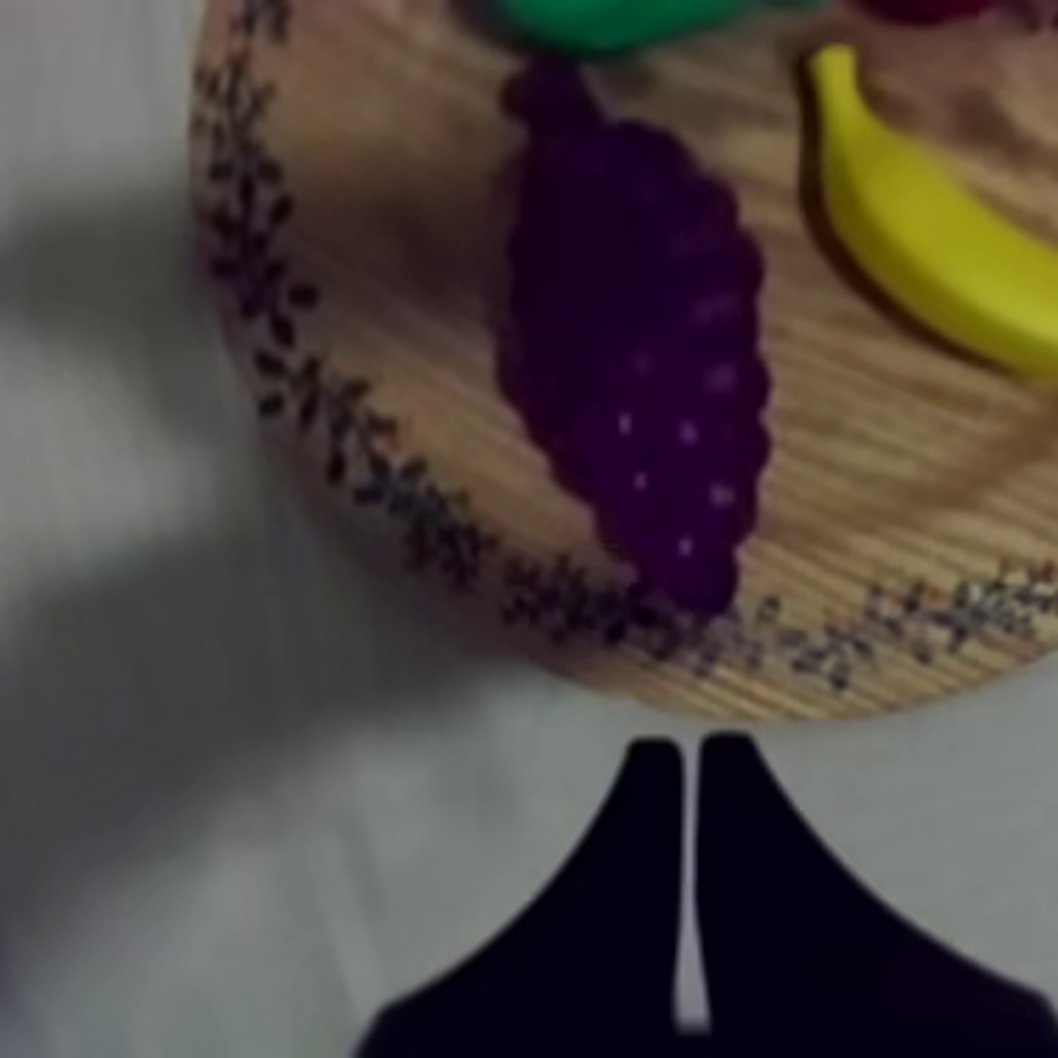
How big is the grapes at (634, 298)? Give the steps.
Actual size ≈ 10.6 cm
Endpoints: (634, 122), (634, 575)
Apparent size = 575 − 122 = 453 px
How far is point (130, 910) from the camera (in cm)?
29.7
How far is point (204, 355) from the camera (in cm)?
27.2
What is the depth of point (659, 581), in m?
0.262
